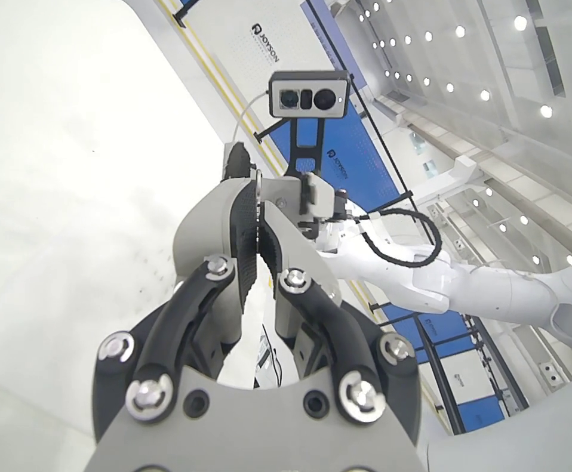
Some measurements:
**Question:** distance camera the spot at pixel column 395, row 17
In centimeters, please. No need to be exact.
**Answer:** 651 cm

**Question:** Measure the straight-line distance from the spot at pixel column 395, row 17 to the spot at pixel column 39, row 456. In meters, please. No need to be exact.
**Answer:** 8.85 m

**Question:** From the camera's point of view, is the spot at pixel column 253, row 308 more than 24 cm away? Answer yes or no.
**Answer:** Yes

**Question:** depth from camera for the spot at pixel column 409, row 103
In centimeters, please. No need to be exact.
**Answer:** 740 cm

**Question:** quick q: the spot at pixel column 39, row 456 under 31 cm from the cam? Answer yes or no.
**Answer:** Yes

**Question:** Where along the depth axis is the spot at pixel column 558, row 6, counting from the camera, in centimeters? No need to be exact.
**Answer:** 349 cm

